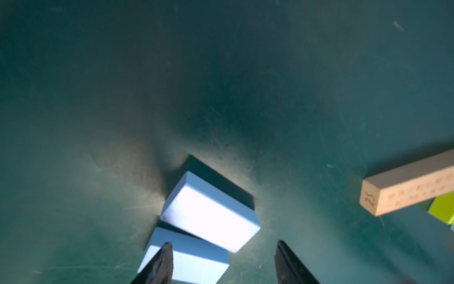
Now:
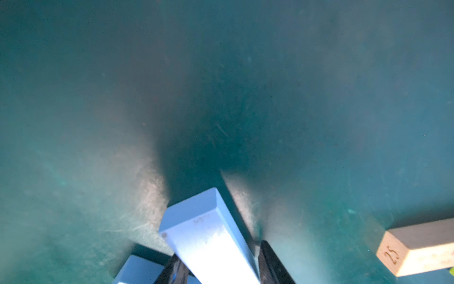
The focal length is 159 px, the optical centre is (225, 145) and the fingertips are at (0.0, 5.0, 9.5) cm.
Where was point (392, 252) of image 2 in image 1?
[369, 196]
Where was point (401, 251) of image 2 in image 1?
[375, 192]
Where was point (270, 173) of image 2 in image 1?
[257, 141]
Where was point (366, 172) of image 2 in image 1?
[334, 130]
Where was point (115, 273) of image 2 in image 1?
[144, 245]
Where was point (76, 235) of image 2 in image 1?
[111, 214]
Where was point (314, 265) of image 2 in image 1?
[308, 219]
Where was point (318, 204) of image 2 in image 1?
[301, 162]
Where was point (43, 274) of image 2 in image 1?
[87, 253]
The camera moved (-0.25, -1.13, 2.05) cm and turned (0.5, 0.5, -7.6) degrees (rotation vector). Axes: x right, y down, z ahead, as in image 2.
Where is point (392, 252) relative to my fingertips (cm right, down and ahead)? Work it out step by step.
Same point in image 1: (369, 196)
Lens distortion: small
Without the rotation = (369, 196) rotated by (-0.5, -0.5, 7.6) degrees = (359, 216)
Parallax in y = 216 − 252 = -36 px
Pixels from centre = 216 − 145 = 71 px
Depth = (focal length × move down − pixels from centre × move ahead) / parallax = (159 × (-1.13) − 71 × 2.05) / (-36) = (-179.67 − 145.55) / (-36) = -325.22 / (-36) = 9.0 cm
Right of the camera ≈ 9.5 cm
Down from the camera ≈ 5.7 cm
From the fingertips = (right, down, depth) − fingertips = (9.5, 5.7, 9.0) − (0.0, 5.0, 9.5) = (9.5, 0.7, -0.5) cm
Between the fingers? no
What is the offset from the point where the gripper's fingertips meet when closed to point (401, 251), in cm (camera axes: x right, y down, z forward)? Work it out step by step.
Same point in image 1: (375, 192)
Lens distortion: small, but non-square pixels can throw off triangulation
Estimated depth ≈ 9.1 cm
Right of the camera ≈ 10.1 cm
Down from the camera ≈ 5.6 cm
From the fingertips = (right, down, depth) − fingertips = (10.1, 5.6, 9.1) − (0.0, 5.0, 9.5) = (10.1, 0.6, -0.4) cm
Between the fingers? no
